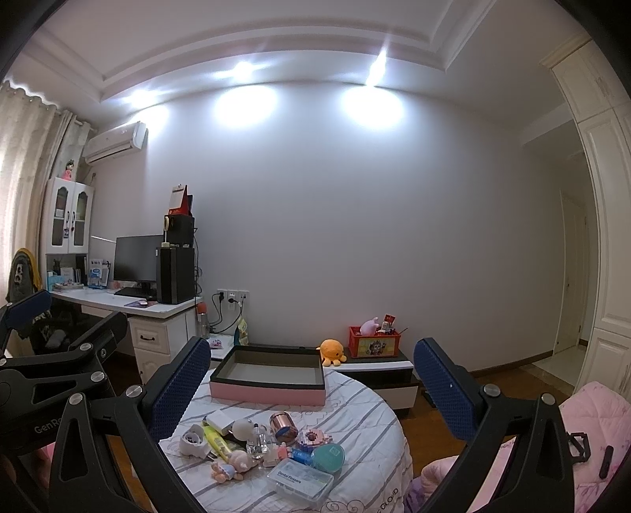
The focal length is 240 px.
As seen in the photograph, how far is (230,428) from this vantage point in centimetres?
37.7

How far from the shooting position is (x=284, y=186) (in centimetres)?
166.9

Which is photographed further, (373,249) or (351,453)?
(373,249)

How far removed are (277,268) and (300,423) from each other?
4.312 feet

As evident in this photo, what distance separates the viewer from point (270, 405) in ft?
1.643

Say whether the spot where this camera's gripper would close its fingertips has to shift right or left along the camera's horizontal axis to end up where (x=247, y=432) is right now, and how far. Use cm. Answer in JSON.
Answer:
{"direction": "left", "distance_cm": 11.2}

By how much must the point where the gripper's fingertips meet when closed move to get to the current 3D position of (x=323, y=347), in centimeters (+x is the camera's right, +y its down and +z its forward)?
(7.9, 43.5, 132.0)

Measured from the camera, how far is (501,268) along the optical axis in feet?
5.560

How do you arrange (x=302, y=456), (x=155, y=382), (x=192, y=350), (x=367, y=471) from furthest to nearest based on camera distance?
(x=302, y=456), (x=367, y=471), (x=192, y=350), (x=155, y=382)

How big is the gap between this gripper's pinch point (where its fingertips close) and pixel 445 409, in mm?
78

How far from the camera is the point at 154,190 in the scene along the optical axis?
1.671 meters

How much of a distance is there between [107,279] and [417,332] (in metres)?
2.723

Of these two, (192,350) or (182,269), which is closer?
(192,350)

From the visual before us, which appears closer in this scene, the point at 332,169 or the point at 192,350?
the point at 192,350

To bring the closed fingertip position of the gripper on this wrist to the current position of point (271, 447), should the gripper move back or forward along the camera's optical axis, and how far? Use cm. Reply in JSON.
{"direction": "forward", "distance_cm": 20.0}

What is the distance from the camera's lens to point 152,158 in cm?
165.9

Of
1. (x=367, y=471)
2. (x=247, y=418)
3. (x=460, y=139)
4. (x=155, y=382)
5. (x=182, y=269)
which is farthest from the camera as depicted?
(x=460, y=139)

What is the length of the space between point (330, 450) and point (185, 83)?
253.5 centimetres

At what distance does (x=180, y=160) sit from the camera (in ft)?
5.447

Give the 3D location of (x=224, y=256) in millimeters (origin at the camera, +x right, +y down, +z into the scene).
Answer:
(-623, -100, 1691)

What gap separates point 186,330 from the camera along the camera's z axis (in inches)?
55.51

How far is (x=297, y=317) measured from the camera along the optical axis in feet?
5.607

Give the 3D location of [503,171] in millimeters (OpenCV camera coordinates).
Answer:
(1865, -951, 1646)

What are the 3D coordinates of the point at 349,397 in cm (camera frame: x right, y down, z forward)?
(9.8, 31.8, 54.7)

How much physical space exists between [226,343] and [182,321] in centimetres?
34.4

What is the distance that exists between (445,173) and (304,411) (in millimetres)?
1971

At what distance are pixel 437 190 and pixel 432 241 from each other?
41.9 centimetres
